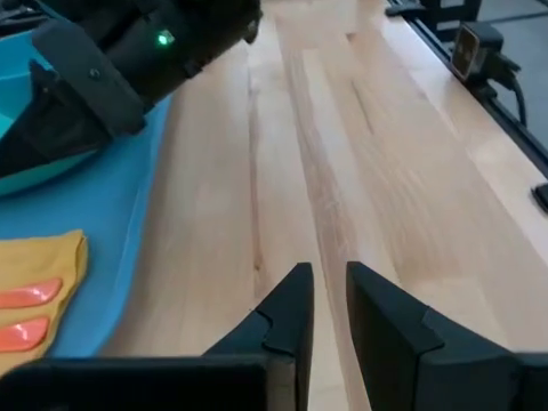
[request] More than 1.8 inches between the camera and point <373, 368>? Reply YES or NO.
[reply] YES
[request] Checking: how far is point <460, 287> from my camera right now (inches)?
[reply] 8.5
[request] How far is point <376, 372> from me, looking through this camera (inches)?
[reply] 3.1
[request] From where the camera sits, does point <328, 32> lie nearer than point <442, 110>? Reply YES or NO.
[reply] NO
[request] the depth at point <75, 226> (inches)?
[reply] 12.1
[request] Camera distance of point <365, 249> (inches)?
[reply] 9.7
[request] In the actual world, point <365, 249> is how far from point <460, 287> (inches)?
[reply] 2.4
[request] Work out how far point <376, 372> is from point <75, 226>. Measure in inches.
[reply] 11.6
